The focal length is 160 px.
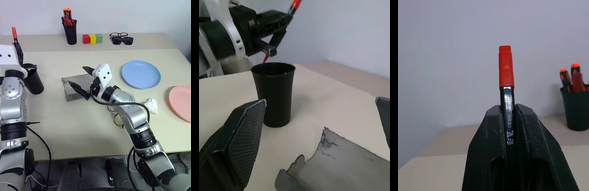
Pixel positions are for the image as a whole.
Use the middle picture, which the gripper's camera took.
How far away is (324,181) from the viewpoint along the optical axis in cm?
20.1

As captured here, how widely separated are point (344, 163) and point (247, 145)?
0.196 meters

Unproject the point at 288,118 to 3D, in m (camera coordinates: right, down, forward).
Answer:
(-0.013, 0.047, 0.320)

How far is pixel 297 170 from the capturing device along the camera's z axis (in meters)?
0.212

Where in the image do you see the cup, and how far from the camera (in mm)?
[274, 93], 268 mm

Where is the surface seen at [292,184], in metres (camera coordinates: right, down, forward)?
(-0.002, 0.099, 0.172)

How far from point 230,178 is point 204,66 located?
0.551ft

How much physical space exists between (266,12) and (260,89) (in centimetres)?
11.5

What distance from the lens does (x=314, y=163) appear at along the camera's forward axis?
0.227m

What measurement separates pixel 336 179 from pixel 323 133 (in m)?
0.075

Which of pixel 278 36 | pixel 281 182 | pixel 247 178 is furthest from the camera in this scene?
pixel 278 36

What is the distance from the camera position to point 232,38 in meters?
0.193

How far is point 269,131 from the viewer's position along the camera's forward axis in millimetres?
301

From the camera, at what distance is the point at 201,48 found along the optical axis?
0.594 ft

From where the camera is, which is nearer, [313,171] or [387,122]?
[387,122]

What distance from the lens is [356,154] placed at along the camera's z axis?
0.237m

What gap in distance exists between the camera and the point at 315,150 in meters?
0.253

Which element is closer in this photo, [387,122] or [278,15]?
[387,122]
